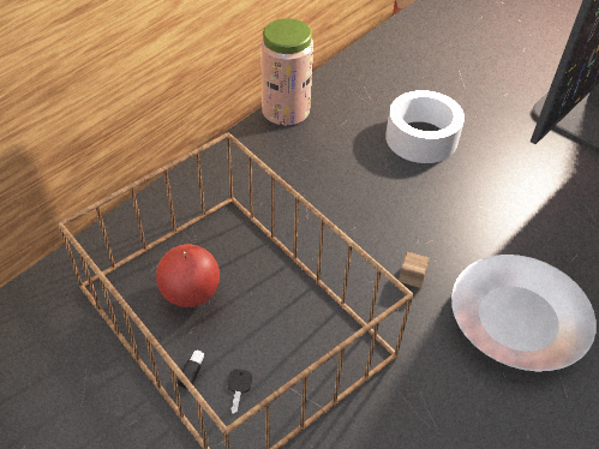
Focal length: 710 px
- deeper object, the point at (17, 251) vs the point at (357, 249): the point at (17, 251)
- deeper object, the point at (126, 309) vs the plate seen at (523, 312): the plate seen at (523, 312)
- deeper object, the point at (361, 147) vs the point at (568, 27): the point at (568, 27)
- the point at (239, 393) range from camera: 79.2cm
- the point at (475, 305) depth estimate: 87.7cm
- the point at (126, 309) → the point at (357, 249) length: 25.4cm
